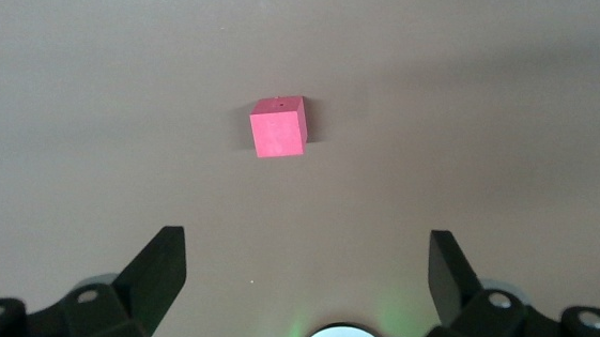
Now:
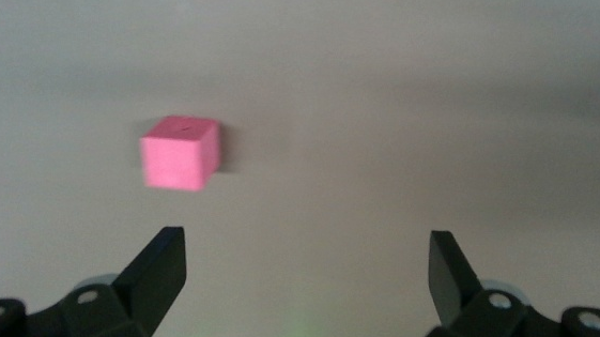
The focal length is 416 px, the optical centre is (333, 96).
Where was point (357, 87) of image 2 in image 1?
[419, 45]
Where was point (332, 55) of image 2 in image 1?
[394, 21]
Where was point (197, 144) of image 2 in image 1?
[295, 114]
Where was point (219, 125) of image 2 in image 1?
[305, 100]
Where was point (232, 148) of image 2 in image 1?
[318, 118]
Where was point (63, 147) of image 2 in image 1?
[172, 143]
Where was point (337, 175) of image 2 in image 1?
[411, 127]
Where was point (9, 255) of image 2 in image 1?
[133, 250]
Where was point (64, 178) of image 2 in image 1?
[175, 171]
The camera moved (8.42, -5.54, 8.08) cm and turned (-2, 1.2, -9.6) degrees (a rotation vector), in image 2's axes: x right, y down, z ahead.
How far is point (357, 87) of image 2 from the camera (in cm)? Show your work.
Match in image 1: (419, 45)
Lens distortion: small
Without the rotation = (419, 45) rotated by (2, -1.2, 9.6) degrees = (419, 45)
Parallax in x = 419 - 357 = 62 px
Pixels from centre = 419 - 333 = 86 px
Depth = (focal length × move right - pixels from centre × move ahead) / parallax = (416 × 8.42 - 86 × 8.08) / 62 = (3502.72 - 694.88) / 62 = 2807.84 / 62 = 45.3 cm
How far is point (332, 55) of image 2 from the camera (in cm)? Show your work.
Match in image 1: (394, 21)
Lens distortion: small
Without the rotation = (394, 21) rotated by (2, -1.2, 9.6) degrees = (398, 17)
Parallax in x = 398 - 332 = 66 px
Pixels from centre = 398 - 333 = 65 px
Depth = (focal length × move right - pixels from centre × move ahead) / parallax = (416 × 8.42 - 65 × 8.08) / 66 = (3502.72 - 525.2) / 66 = 2977.52 / 66 = 45.1 cm
